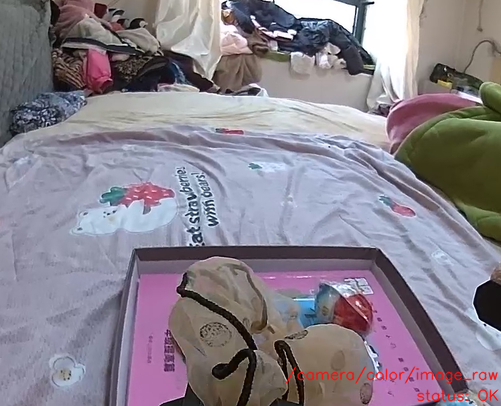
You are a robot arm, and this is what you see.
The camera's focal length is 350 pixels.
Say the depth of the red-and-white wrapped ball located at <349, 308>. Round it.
29 centimeters
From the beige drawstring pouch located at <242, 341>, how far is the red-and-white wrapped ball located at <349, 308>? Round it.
22 centimeters
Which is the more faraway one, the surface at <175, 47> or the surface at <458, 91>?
The surface at <458, 91>
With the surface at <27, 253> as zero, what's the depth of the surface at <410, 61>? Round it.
211 centimeters
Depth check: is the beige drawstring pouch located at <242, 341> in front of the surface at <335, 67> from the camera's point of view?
Yes
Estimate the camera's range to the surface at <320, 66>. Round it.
268 centimeters
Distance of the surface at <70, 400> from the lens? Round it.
22 centimeters
